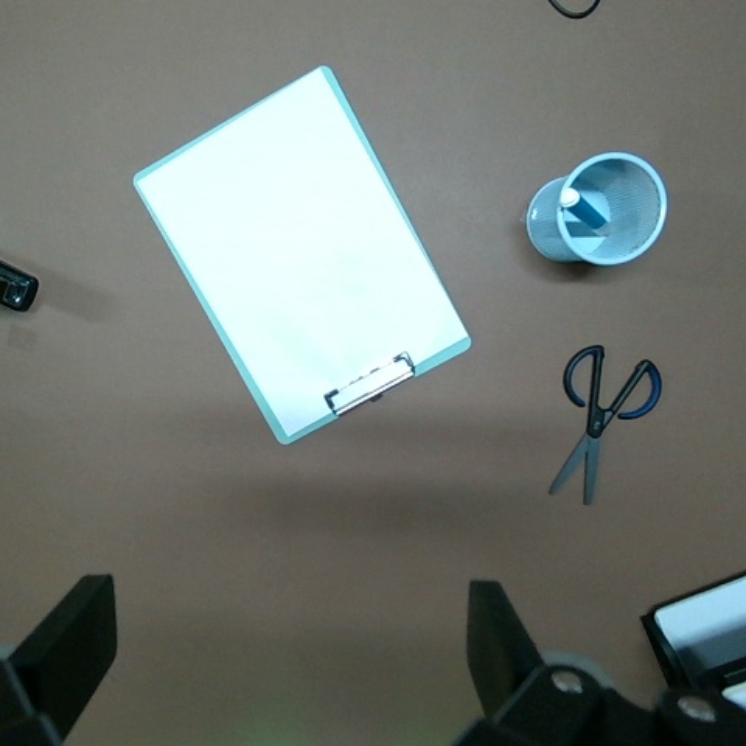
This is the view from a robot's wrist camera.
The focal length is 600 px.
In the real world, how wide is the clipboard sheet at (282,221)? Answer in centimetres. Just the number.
22.0
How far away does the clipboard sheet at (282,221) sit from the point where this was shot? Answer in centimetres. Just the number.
59.7
